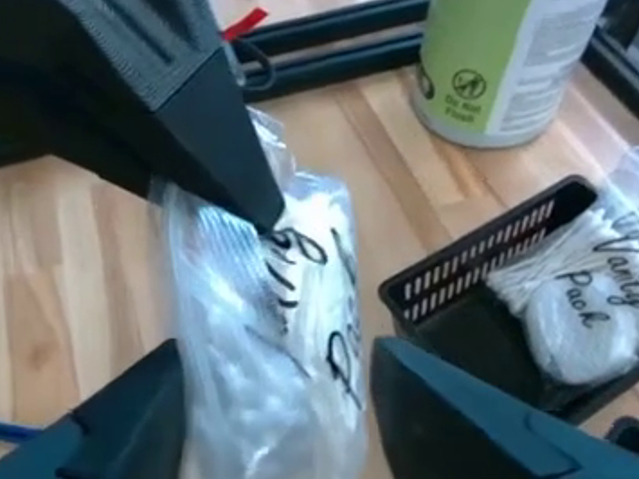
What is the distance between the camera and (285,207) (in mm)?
126

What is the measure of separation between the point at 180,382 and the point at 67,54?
0.059 m

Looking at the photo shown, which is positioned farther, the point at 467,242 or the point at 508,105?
the point at 508,105

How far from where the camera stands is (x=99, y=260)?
0.399 metres

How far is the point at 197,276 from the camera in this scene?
4.11 inches

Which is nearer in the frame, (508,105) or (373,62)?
(508,105)

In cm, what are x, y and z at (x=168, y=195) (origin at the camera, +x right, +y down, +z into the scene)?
(-3.0, -0.9, 11.3)

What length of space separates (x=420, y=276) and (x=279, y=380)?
24.7 cm

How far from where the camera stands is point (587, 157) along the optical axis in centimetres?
47.1

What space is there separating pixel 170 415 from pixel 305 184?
6.7cm

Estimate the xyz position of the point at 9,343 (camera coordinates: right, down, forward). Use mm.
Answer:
(-202, 67, 356)

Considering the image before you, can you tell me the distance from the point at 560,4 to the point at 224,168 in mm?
335

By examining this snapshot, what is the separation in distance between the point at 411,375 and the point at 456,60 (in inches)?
14.50

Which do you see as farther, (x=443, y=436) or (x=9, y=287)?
(x=9, y=287)

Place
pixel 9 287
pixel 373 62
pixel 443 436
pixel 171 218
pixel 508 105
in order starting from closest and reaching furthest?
pixel 443 436 < pixel 171 218 < pixel 9 287 < pixel 508 105 < pixel 373 62

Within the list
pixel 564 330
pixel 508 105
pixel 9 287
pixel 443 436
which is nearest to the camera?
pixel 443 436

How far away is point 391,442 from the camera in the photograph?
0.108m

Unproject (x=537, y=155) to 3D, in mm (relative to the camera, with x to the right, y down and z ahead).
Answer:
(161, -62, 469)

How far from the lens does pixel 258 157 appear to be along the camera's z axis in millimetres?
122

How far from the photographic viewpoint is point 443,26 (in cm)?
42.2

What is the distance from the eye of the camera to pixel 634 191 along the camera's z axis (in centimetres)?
33.5

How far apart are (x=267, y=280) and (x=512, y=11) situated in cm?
33.3

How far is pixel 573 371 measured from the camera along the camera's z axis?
13.08 inches
